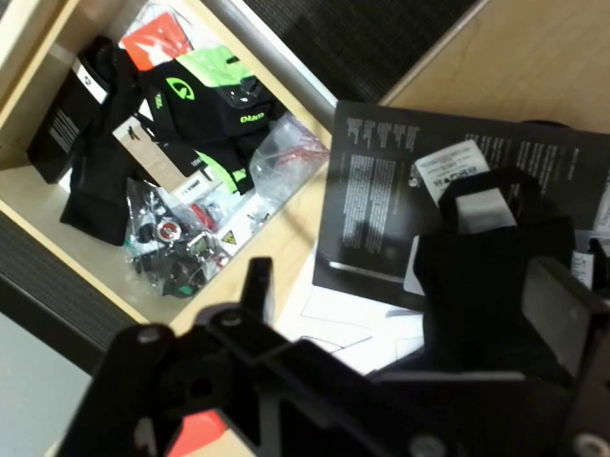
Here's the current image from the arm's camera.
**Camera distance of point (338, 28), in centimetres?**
95.8 centimetres

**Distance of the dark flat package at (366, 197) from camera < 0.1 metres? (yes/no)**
no

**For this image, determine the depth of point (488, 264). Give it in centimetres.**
25.6 centimetres

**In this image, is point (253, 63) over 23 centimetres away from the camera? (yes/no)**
yes

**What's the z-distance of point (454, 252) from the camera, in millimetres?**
263 millimetres

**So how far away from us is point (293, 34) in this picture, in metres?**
0.976 metres

